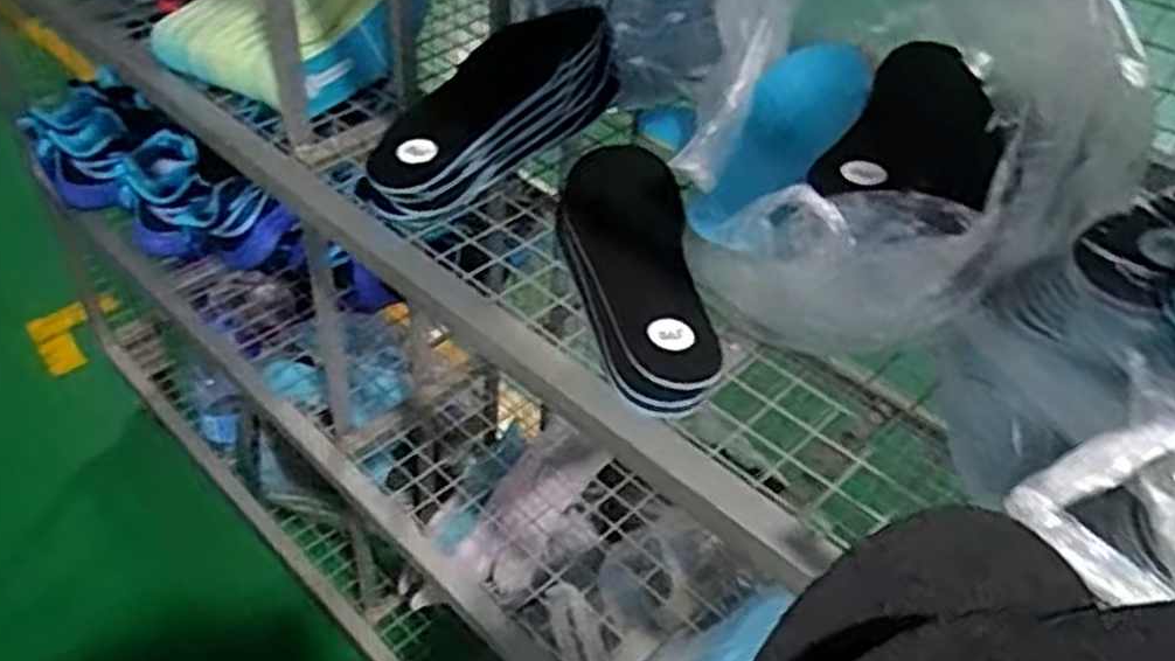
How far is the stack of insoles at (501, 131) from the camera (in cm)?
72.5
